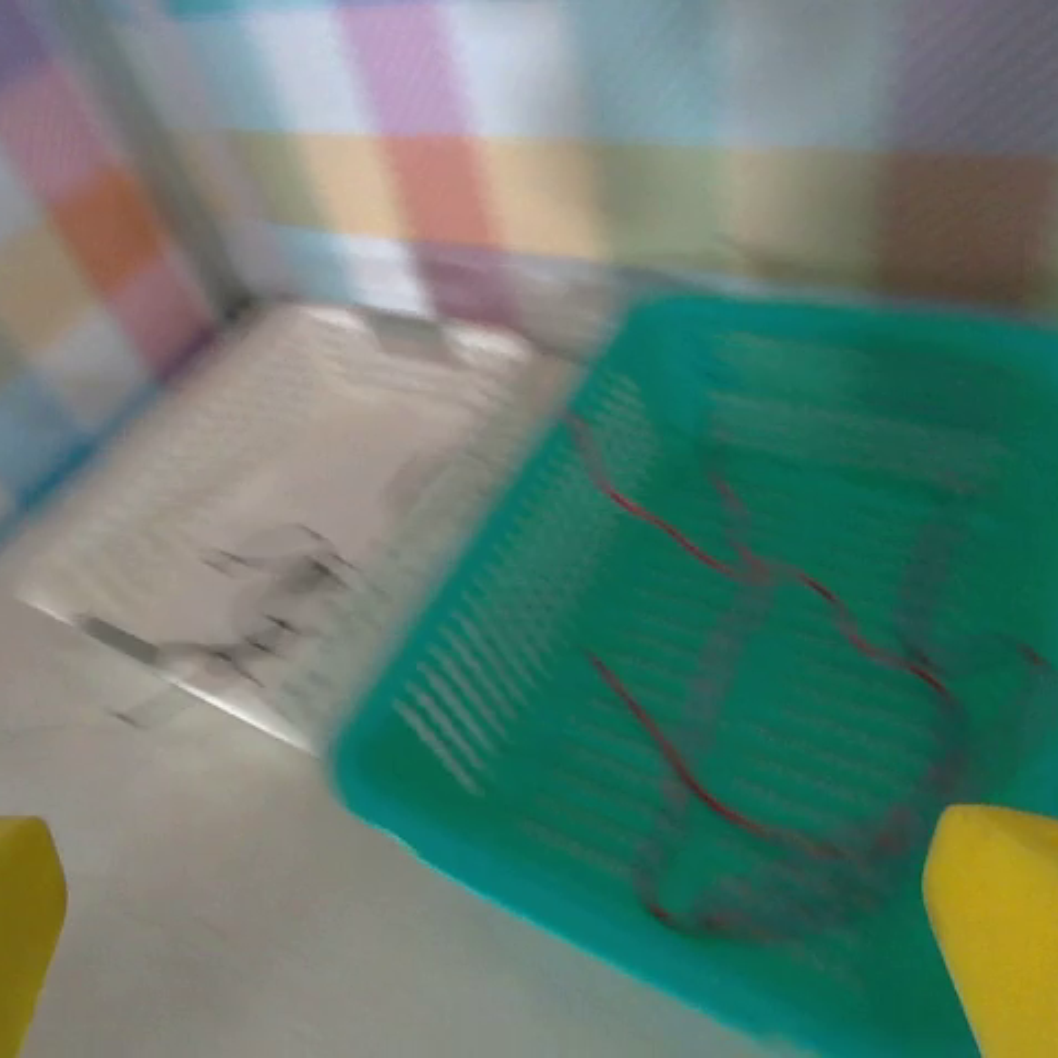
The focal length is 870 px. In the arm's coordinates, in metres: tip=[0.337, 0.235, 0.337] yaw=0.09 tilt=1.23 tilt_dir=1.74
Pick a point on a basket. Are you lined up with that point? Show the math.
Basket: pixel (488, 730)
Spot straight below the gripper: below the image
Error right in the image ~ -0.064 m
Error up in the image ~ 0.194 m
Image right, in the arm's axes = (cos(yaw), sin(yaw)) = (cos(0.09), sin(0.09)) = (0.996, 0.090)
Image up, in the arm's axes = (-sin(yaw), cos(yaw)) = (-0.090, 0.996)
Move = error right * image right + error up * image up = -0.064 * (0.996, 0.090) + 0.194 * (-0.090, 0.996) = (-0.081, 0.187) m
New position = tip + move = (0.337, 0.235) + (-0.081, 0.187) = (0.256, 0.422) m
Distance to move = sqrt((-0.081)**2 + 0.187**2) = 0.204 m
Lined up (within 0.02 m)? 0.204 >= 0.02, so no
